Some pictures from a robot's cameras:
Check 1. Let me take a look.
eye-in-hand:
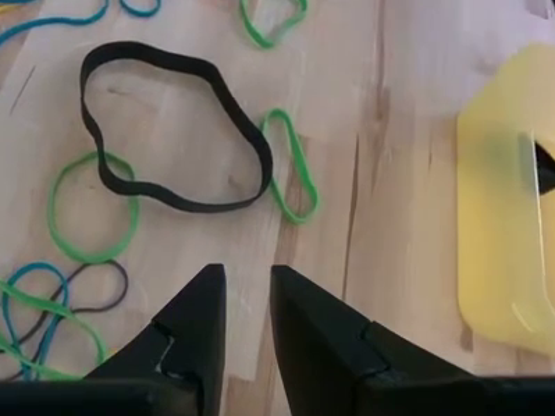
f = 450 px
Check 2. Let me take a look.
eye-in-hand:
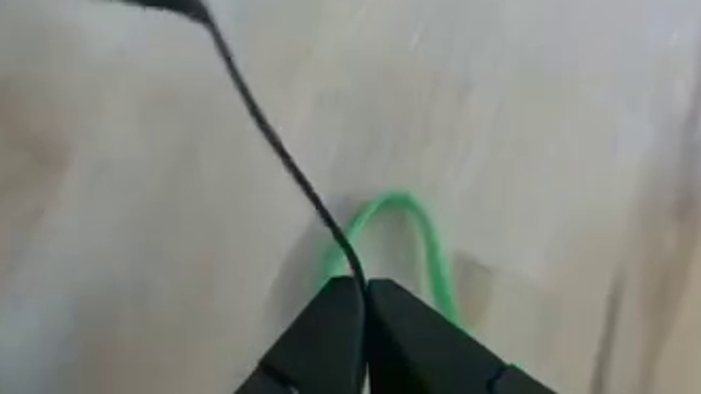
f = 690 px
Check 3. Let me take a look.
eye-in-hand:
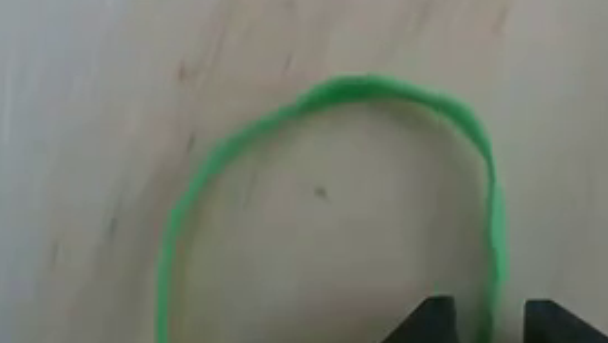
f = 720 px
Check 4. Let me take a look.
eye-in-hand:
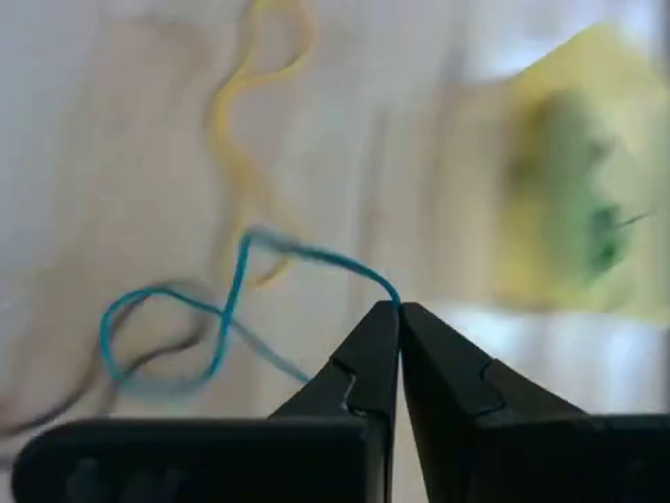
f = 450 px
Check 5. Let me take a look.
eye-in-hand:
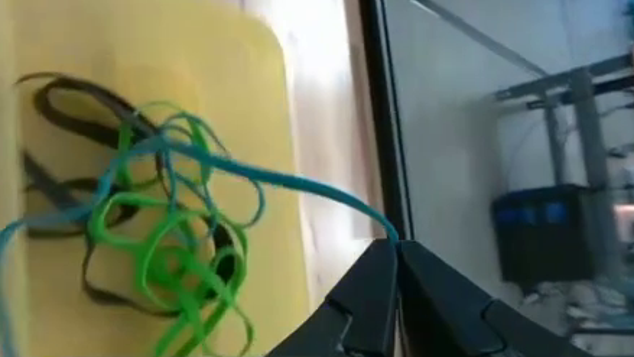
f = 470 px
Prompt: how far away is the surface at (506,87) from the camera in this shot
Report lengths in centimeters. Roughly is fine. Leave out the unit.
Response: 299

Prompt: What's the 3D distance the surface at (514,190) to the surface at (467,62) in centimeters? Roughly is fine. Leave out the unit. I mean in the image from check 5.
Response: 84

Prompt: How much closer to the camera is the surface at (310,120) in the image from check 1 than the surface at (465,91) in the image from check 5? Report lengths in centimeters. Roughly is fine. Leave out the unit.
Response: 224

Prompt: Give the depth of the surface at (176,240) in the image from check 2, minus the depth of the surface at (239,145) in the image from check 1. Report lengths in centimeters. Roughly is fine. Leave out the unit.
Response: -14

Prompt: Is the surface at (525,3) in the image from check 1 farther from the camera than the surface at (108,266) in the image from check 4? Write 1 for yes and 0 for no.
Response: 1

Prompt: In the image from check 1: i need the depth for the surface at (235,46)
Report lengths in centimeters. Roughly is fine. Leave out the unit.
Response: 31

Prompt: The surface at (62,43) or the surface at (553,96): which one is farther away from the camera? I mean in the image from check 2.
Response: surface at (553,96)

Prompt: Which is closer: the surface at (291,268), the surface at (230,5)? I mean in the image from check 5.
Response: surface at (291,268)

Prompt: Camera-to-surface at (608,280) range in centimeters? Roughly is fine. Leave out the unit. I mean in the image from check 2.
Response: 18

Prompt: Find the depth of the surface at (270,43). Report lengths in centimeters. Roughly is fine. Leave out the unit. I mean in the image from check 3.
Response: 12

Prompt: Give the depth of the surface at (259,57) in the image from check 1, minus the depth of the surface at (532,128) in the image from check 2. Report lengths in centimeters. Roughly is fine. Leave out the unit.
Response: 13

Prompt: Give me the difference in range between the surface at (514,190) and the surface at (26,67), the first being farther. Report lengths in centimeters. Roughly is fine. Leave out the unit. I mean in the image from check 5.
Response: 259

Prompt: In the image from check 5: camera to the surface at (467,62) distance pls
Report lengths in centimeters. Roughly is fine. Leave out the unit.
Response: 262

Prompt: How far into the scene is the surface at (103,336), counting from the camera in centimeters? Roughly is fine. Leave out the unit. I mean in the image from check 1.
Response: 21

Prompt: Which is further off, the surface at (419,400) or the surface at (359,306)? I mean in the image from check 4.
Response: surface at (359,306)

